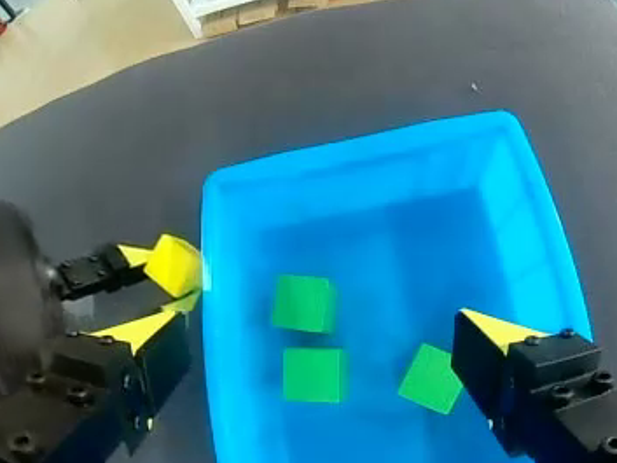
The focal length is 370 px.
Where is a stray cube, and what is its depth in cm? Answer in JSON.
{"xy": [305, 308], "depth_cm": 18.9}
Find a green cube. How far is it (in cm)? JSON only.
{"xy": [432, 383], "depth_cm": 15.8}
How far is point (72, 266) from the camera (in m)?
0.187
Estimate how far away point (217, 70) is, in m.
0.332
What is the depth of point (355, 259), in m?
0.224
